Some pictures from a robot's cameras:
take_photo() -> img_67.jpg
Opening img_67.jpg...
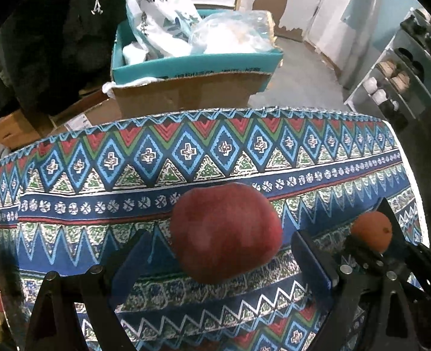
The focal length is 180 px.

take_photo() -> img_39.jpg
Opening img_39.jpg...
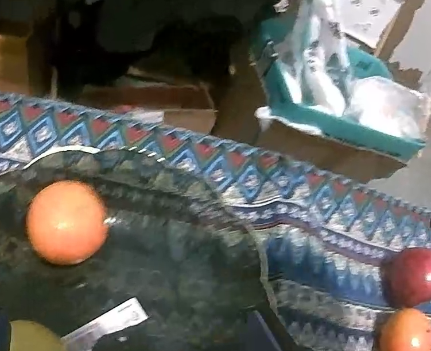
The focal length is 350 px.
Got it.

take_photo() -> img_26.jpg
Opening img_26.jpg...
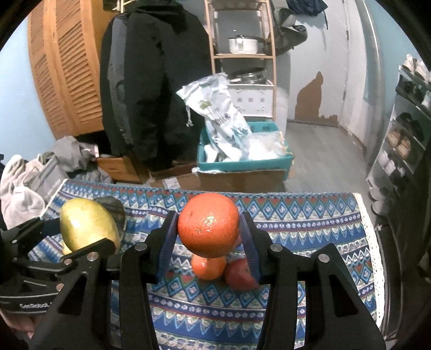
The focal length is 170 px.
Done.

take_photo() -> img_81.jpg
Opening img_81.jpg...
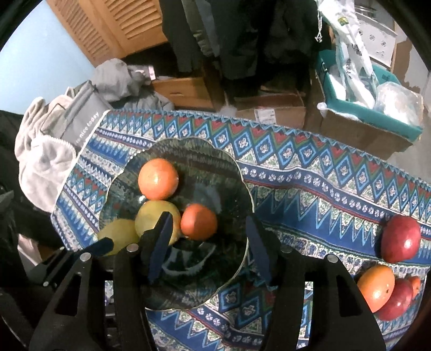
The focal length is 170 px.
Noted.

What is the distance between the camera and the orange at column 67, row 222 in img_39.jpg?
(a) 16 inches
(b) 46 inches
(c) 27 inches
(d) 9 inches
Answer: (d)
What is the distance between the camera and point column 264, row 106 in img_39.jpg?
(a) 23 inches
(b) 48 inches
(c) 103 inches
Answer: (a)
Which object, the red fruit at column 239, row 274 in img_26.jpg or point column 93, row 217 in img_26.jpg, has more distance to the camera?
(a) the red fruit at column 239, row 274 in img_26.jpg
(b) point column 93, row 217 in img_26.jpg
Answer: (a)
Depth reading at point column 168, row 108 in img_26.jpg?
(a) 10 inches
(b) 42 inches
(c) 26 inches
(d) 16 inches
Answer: (c)
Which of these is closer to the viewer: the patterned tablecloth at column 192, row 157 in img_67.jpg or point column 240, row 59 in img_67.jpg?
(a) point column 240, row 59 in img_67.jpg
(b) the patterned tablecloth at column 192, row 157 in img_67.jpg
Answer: (b)
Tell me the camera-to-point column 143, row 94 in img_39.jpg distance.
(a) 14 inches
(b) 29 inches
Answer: (b)
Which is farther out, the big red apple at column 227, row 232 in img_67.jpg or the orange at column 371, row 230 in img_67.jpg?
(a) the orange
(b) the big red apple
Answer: (a)
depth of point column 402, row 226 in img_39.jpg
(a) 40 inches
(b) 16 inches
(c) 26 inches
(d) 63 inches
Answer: (b)
